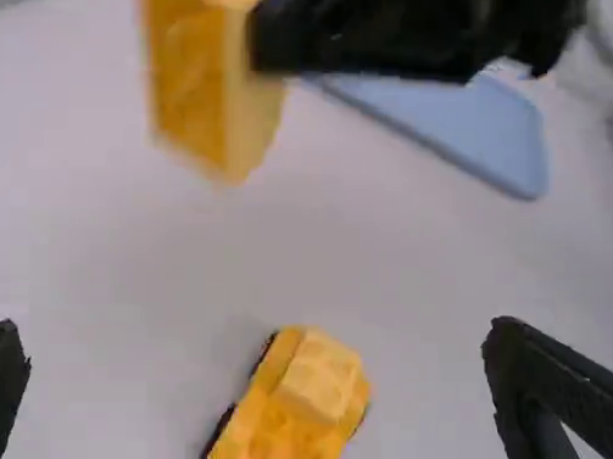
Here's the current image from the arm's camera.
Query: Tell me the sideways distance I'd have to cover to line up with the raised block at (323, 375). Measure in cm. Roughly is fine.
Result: 3 centimeters to the right, roughly.
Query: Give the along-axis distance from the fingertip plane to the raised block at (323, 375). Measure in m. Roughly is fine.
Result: 0.09 meters from the fingertips.
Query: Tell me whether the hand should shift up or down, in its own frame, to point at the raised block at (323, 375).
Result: Go down.
